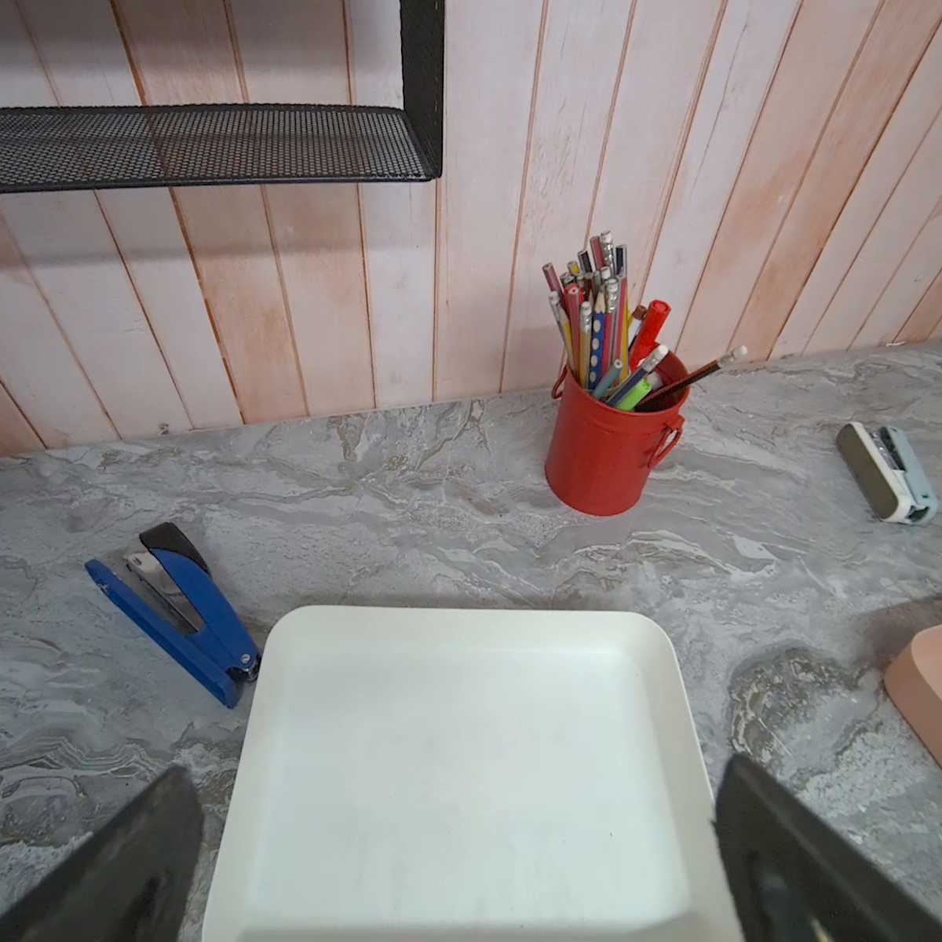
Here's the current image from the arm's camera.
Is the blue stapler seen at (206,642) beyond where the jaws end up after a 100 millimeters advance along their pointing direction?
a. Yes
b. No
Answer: a
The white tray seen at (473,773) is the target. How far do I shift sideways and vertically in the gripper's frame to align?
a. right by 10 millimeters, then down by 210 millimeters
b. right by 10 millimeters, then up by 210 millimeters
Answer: a
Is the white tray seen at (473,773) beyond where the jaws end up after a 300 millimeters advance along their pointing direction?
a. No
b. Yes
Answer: a
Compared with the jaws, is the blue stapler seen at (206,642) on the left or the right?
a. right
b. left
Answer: b
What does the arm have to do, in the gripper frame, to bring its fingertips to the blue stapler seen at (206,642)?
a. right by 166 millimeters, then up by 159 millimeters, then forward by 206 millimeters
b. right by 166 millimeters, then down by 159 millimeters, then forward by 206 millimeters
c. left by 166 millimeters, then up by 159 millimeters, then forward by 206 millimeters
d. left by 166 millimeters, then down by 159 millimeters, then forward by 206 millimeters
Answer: d
